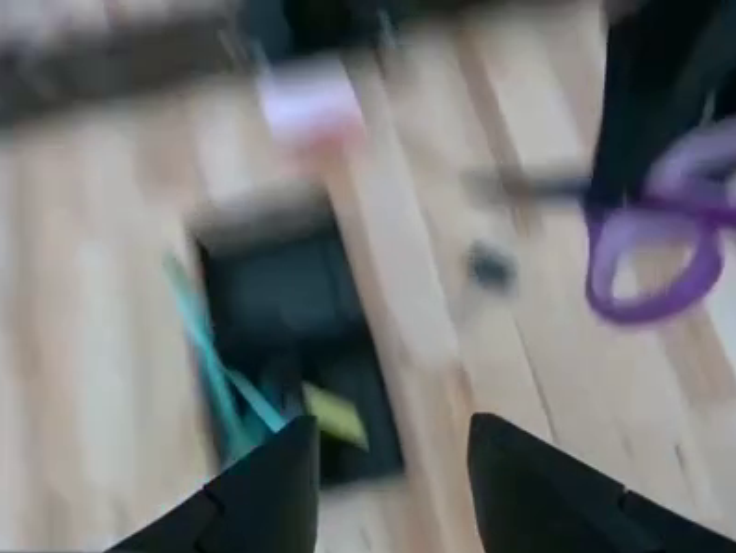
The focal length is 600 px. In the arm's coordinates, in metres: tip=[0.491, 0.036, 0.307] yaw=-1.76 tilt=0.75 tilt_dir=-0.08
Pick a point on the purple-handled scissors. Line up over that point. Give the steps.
Purple-handled scissors: at (683, 210)
Spot straight below the gripper: (408, 550)
Error right in the image ≈ 0.092 m
Error up in the image ≈ 0.085 m
Image right, in the arm's axes = (cos(yaw), sin(yaw)) = (cos(-1.76), sin(-1.76)) = (-0.188, -0.982)
Image up, in the arm's axes = (-sin(yaw), cos(yaw)) = (0.982, -0.188)
Move = error right × image right + error up × image up = 0.092 × (-0.188, -0.982) + 0.085 × (0.982, -0.188) = (0.066, -0.106) m
Target = tip + move = (0.491, 0.036) + (0.066, -0.106) = (0.557, -0.070) m
Length of the move = √(0.066² + (-0.106)²) = 0.125 m
Lined up before moving (within 0.02 m)? 0.125 ≥ 0.02, so no
